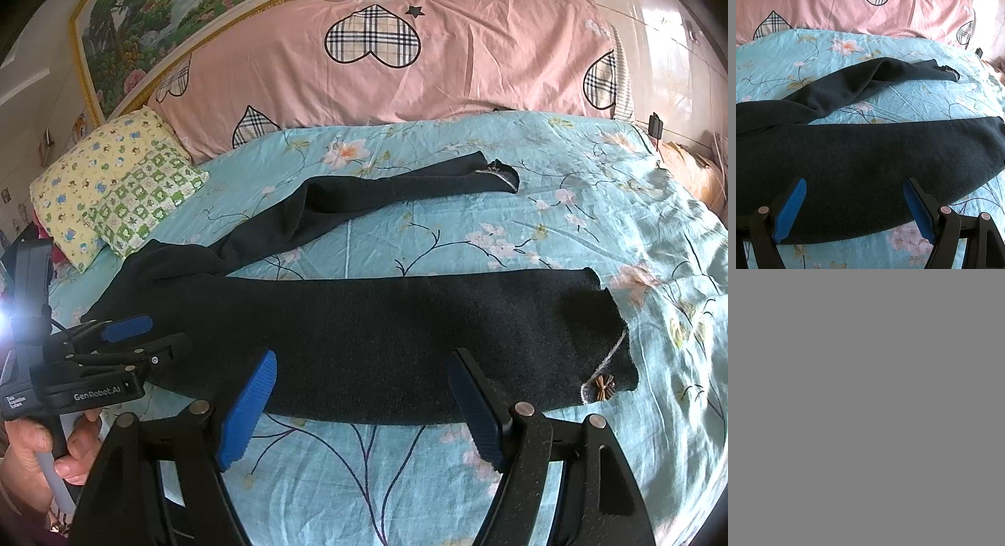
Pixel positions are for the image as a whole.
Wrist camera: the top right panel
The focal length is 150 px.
What's the distance from my viewpoint to pixel (886, 266)?
[A] 23.0 centimeters
[B] 5.8 centimeters
[C] 11.6 centimeters
C

What's the distance to the bed at (882, 100) from the camera position?
[A] 63.9 centimeters
[B] 18.5 centimeters
[C] 28.0 centimeters
[D] 42.3 centimeters
C

Distance between pixel (900, 52) and the bed at (882, 100) please
[A] 50.9 centimeters
[B] 6.9 centimeters
[C] 26.1 centimeters
[D] 13.4 centimeters
C

For this image, determine the depth of pixel (820, 125).
[A] 11.8 centimeters
[B] 6.7 centimeters
[C] 20.9 centimeters
C

Find which of pixel (947, 153) and pixel (900, 52) lies farther from the camera.
[A] pixel (947, 153)
[B] pixel (900, 52)
B

Would you say pixel (888, 164) sits under 30 centimeters away from the camera?
[A] No
[B] Yes
B

From where this photo was taken, how far away is pixel (753, 178)?
[A] 69.6 centimeters
[B] 14.6 centimeters
[C] 31.9 centimeters
B

